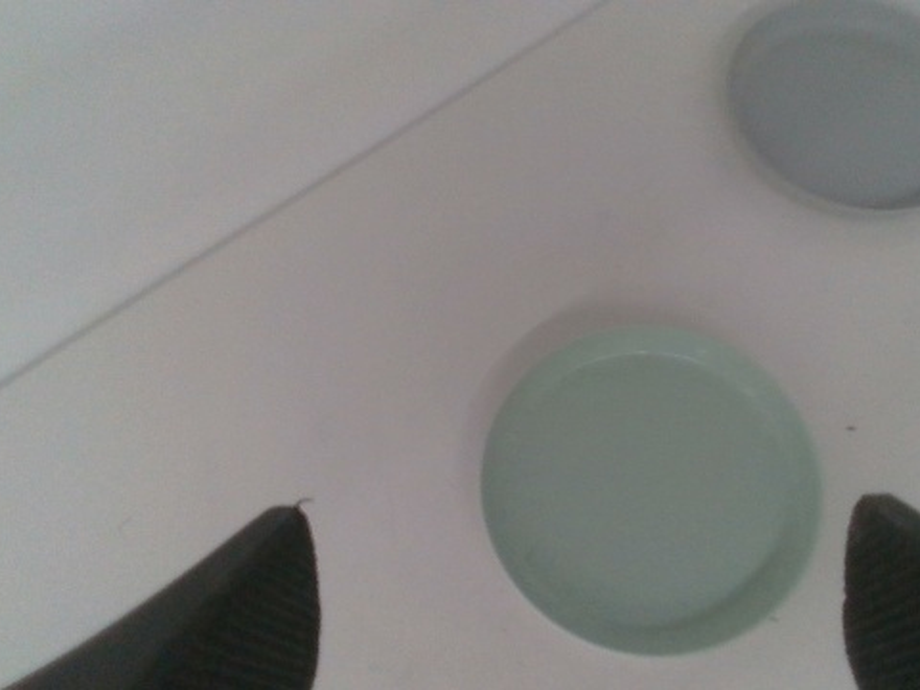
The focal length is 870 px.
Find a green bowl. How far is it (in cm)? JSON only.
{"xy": [648, 485], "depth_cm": 48.6}
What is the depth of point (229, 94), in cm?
48.1
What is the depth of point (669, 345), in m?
0.520
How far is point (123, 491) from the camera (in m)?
0.480
